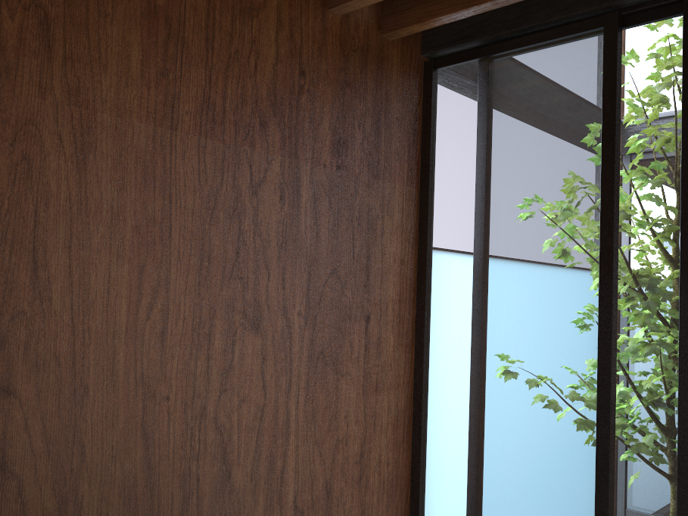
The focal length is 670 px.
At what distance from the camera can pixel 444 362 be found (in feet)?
8.35

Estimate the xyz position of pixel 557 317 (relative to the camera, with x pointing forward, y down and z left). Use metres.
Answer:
(2.25, 0.20, -0.72)

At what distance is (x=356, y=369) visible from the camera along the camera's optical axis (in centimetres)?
237

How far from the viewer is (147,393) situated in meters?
1.77

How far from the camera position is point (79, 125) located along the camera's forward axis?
5.41ft

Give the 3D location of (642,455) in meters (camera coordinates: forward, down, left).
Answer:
(2.08, 0.62, -0.93)

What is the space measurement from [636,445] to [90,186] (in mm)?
1774

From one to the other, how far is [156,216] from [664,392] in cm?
159

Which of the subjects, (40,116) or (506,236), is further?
(506,236)

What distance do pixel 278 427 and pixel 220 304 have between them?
45 centimetres

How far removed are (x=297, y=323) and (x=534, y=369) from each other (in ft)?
2.72

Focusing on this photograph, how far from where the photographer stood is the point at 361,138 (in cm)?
241

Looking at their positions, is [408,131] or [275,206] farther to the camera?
[408,131]

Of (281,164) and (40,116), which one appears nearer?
(40,116)

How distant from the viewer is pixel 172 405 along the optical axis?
1.82 m

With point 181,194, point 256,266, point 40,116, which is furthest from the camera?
point 256,266

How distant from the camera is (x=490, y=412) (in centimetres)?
240

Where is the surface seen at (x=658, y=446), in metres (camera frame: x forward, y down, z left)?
(2.05, 0.58, -0.96)

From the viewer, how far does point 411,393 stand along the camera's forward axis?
2.60 m

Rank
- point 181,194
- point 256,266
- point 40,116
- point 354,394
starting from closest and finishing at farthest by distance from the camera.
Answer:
point 40,116 → point 181,194 → point 256,266 → point 354,394

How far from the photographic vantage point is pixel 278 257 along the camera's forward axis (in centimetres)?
211

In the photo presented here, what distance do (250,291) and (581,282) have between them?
3.53 feet

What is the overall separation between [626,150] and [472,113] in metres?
0.59
